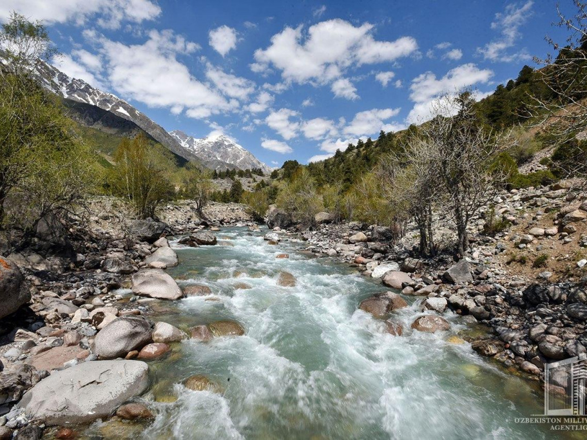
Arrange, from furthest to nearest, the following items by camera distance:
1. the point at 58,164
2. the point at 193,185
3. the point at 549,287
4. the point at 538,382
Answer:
the point at 193,185 > the point at 58,164 > the point at 549,287 > the point at 538,382

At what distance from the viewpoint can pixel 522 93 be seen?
40.1m

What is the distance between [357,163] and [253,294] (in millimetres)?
54570

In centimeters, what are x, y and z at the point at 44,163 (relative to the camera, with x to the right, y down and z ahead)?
(-916, -210, 1018)

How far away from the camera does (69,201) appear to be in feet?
40.6

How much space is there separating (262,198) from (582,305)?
43.2m

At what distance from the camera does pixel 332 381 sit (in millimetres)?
6702

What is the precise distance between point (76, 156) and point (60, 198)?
2.03m

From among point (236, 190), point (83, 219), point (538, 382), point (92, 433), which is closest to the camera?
point (92, 433)

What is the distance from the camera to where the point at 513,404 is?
567cm

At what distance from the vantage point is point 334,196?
36.4 metres

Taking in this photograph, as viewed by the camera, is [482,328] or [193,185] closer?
[482,328]

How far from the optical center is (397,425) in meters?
5.44

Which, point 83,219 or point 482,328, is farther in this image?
point 83,219

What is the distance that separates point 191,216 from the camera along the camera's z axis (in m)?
40.1

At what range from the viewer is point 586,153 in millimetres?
5986

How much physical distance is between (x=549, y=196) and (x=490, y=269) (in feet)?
26.8

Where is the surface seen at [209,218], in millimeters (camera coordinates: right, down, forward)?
(-13910, -325, 44499)

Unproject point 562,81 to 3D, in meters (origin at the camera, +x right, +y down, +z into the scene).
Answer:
(5.90, -3.04, 5.49)

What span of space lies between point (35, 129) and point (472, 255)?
19514 millimetres

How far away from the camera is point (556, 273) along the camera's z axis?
9.11 meters

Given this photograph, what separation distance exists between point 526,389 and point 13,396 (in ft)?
35.0

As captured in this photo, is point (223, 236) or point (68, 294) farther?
point (223, 236)
